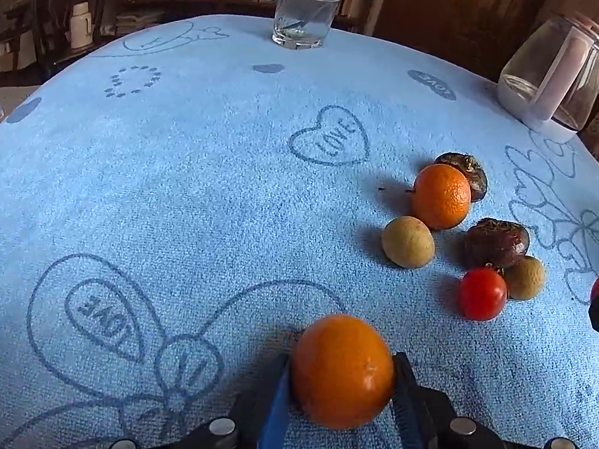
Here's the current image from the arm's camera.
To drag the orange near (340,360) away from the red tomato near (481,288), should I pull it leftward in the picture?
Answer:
yes
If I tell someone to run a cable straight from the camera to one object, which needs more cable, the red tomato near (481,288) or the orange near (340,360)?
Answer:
the red tomato
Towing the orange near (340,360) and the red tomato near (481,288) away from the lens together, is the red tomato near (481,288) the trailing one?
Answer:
no
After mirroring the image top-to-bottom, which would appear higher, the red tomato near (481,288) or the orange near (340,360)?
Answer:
the orange
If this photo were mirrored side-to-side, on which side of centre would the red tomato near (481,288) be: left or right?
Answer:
left
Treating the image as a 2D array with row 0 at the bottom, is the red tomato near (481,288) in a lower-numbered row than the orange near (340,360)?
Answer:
no
